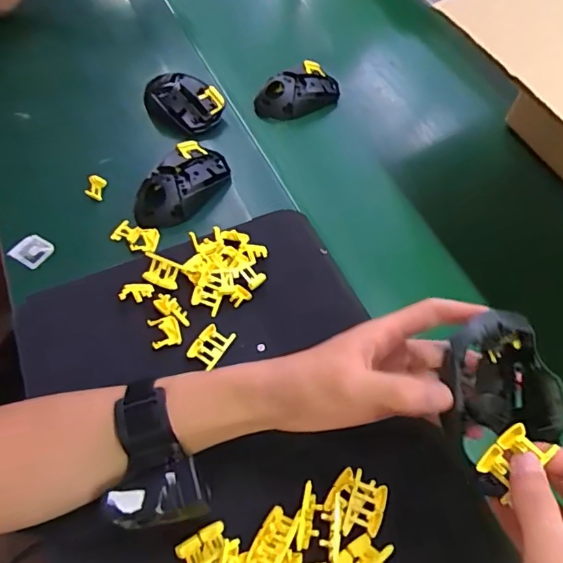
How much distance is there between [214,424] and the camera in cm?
34.4

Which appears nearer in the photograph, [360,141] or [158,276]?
[158,276]

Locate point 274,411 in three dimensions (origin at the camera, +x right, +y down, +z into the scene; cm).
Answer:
(-0.5, 8.8, 33.6)

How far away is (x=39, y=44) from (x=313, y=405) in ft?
2.307

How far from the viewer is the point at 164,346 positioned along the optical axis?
440 mm

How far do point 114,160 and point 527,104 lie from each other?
49.7cm

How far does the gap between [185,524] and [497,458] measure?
0.718 feet

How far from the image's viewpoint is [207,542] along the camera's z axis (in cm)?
35.2

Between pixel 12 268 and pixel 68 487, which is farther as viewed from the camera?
pixel 12 268

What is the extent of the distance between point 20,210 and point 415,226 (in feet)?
1.802

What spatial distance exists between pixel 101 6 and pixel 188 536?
2.592ft

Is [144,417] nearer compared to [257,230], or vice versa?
[144,417]

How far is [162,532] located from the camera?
1.163ft

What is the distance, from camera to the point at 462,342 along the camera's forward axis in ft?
0.940

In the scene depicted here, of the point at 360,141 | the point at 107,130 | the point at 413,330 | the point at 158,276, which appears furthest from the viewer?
the point at 360,141

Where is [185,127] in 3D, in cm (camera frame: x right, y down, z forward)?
(-11.4, -18.3, 59.2)

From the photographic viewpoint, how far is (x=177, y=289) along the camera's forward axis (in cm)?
47.4

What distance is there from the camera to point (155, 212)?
0.519m

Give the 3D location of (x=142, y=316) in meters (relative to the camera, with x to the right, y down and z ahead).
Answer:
(-0.129, 0.032, 0.460)

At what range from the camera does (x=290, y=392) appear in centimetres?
32.6

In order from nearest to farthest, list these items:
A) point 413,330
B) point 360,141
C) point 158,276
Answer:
point 413,330, point 158,276, point 360,141

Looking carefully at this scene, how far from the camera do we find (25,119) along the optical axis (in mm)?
618

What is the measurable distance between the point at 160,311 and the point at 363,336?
206 millimetres
